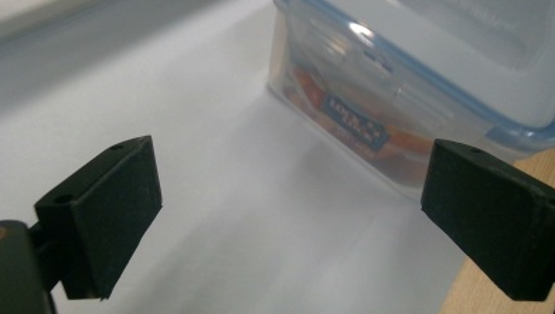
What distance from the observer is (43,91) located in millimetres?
160

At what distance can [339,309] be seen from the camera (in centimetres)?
12.8

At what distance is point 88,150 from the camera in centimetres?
14.6

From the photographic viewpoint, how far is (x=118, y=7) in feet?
0.654

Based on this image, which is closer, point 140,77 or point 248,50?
point 140,77

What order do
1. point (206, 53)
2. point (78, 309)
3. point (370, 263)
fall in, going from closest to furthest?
point (78, 309), point (370, 263), point (206, 53)

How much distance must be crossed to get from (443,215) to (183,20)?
194 millimetres

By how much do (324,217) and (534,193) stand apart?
0.089 meters

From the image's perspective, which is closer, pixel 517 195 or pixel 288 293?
pixel 517 195

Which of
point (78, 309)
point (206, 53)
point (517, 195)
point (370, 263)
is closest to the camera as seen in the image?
point (517, 195)

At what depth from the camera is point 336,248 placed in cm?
14.2

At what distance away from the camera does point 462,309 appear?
0.449 feet

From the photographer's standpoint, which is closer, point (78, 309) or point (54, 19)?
point (78, 309)

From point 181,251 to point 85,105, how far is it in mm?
96

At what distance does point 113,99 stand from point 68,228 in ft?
0.393

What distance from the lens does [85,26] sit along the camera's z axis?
0.188 m

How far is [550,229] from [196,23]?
0.209 m

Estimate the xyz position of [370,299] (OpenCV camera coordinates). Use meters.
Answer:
(0.040, 0.062, 0.133)

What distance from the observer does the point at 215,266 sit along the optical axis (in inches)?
5.07

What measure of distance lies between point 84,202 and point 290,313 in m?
0.093

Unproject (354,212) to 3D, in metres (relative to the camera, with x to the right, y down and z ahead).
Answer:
(0.038, 0.028, 0.153)

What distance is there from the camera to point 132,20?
19.8cm

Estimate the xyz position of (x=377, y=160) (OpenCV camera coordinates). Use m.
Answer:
(0.053, 0.002, 0.165)
